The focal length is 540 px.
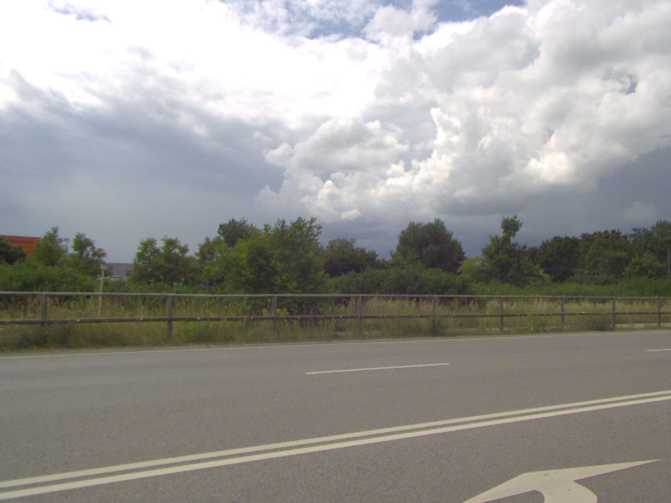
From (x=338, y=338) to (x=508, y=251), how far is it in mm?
38157

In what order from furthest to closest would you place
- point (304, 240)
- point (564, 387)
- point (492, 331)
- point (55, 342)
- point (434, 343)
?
point (304, 240), point (492, 331), point (434, 343), point (55, 342), point (564, 387)

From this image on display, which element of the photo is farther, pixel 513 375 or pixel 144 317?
pixel 144 317

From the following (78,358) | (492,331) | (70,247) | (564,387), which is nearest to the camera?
(564,387)

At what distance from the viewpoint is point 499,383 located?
7.84 meters

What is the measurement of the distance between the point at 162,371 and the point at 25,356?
2841mm

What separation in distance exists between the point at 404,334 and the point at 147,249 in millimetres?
29238

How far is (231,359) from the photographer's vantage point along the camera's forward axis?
969 centimetres

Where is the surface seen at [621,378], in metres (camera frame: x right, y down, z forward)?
(4.51, 1.92, 8.35)

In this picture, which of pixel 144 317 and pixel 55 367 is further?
pixel 144 317

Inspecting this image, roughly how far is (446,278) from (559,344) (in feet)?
44.8

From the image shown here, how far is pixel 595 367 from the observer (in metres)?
9.41

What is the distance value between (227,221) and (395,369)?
4484 cm

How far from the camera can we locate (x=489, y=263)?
2015 inches

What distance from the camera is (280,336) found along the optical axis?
1321 cm

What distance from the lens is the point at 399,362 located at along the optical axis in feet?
31.9

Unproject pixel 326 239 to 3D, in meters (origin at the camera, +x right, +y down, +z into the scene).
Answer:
(-1.13, -1.48, 72.06)

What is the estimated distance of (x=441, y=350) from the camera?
11471mm

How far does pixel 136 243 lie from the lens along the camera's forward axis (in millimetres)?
38981

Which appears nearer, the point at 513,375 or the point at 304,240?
the point at 513,375

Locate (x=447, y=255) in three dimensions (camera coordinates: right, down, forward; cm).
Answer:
(1430, 54, 6885)

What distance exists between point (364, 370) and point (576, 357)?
15.5ft

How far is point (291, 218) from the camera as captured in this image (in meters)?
19.8
